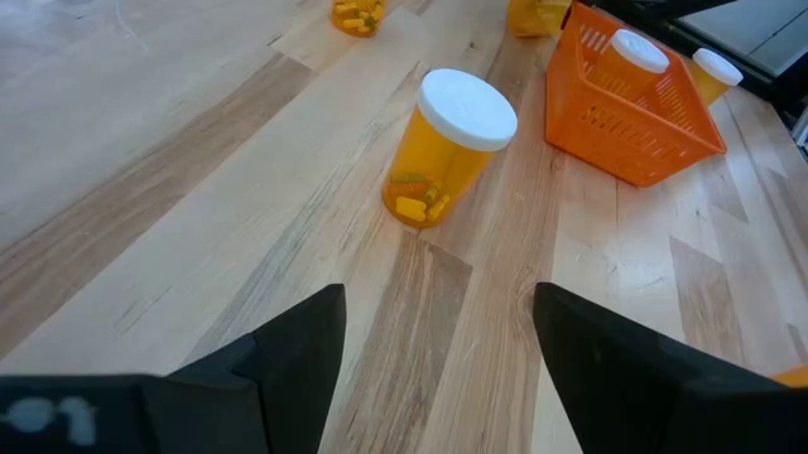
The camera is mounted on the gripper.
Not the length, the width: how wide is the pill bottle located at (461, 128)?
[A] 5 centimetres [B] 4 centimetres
[B]

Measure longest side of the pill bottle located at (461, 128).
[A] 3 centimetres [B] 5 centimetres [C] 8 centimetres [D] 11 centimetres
[C]

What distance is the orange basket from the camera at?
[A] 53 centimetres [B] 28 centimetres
[B]

